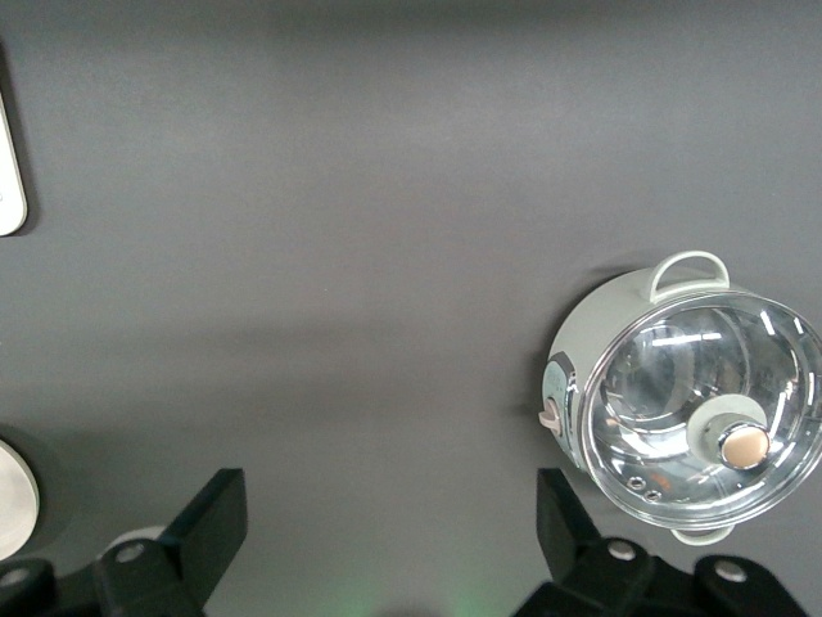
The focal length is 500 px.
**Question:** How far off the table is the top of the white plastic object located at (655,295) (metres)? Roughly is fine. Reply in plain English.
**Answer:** It reaches 0.11 meters.

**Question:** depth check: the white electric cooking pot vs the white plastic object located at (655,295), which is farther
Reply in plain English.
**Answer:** The white electric cooking pot sits farther back.

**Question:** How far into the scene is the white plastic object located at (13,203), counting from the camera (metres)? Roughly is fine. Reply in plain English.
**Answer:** About 0.54 meters.

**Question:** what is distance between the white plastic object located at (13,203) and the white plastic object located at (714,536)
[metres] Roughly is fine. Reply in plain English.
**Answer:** Roughly 0.86 meters in a straight line.

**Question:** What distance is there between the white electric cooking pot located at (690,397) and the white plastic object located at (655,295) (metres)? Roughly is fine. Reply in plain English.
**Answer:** The distance is about 0.17 meters.

